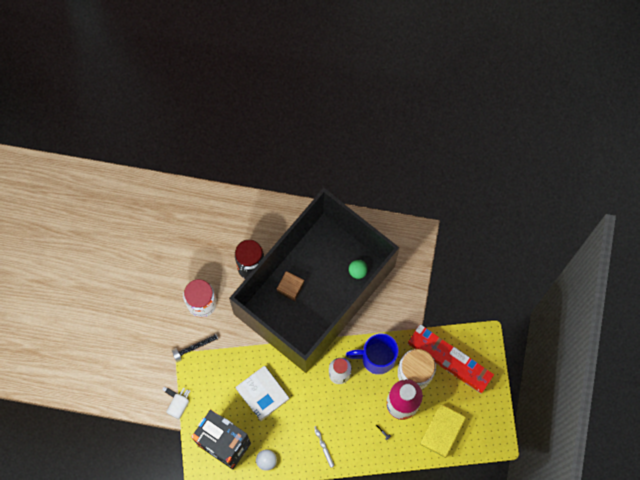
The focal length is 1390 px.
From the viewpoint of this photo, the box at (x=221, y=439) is 2.7 m away.
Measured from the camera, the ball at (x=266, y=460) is 2.8 m away.
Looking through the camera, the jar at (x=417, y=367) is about 2.8 m away.
